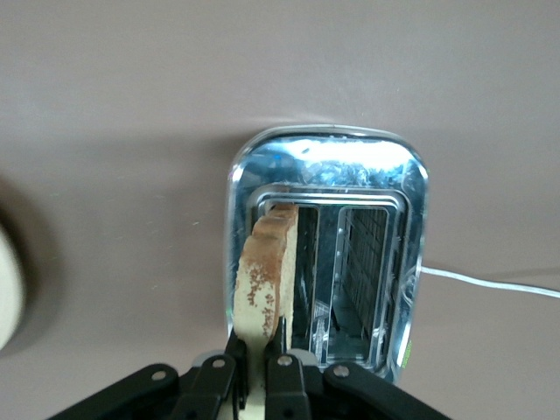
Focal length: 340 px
### How much farther from the viewer is the spot at (151, 179) than the spot at (367, 375) in centimeters?
31.1

### Determine whether the toaster near (328, 171) is positioned farther from the camera than the toast near (265, 278). Write 1 for yes and 0 for no.
1

### How far does the toaster near (328, 171) sit from the toast near (265, 278) in centimeters?
12.8

### please estimate depth for the spot at (258, 345)
I need it in centimeters.
12.8

### Which of the spot at (234, 68) and the spot at (232, 218) is the camera farther from?
spot at (234, 68)

